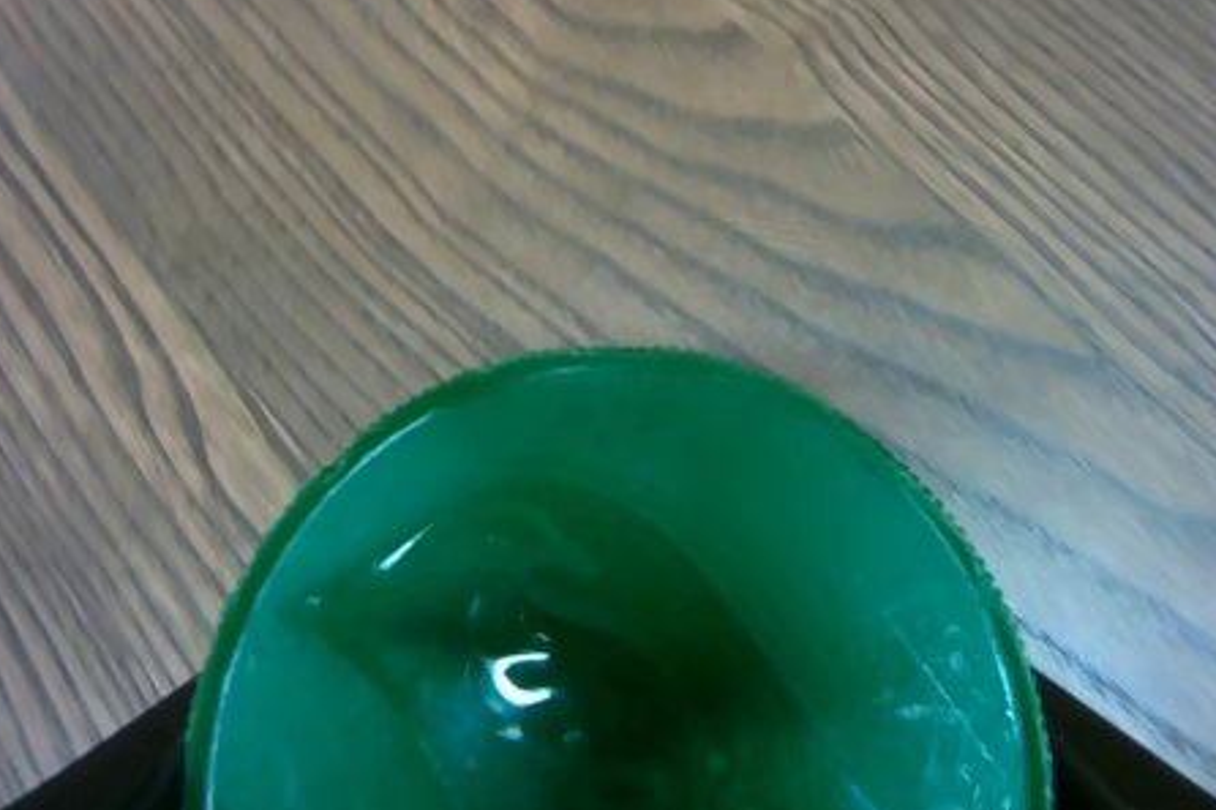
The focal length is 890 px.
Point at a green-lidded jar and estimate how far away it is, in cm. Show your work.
Pixel: (614, 623)
Edge pixels: (233, 599), (999, 599)
Span in pixels = 999 - 233 = 766 px
Real span ≈ 5.8 cm
Depth = focal length * real span / span in pixels = 890 * 5.8 / 766 = 6.7 cm
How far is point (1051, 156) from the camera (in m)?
0.17
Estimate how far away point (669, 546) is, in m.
0.07
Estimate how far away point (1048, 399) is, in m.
0.16
